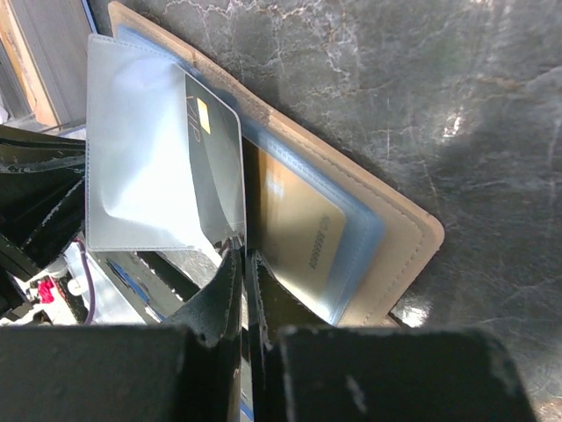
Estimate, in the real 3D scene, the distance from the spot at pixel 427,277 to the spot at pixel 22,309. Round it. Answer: Approximately 0.17 m
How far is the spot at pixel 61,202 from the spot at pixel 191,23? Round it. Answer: Approximately 0.11 m
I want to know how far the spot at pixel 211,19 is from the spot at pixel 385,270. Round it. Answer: Approximately 0.10 m
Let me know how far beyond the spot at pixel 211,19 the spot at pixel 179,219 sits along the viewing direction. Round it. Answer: Approximately 0.03 m
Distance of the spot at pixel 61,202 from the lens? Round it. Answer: Approximately 0.18 m
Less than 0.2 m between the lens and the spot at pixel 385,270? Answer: Yes
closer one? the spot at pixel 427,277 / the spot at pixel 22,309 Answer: The spot at pixel 427,277
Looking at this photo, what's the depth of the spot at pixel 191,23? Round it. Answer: Approximately 0.13 m
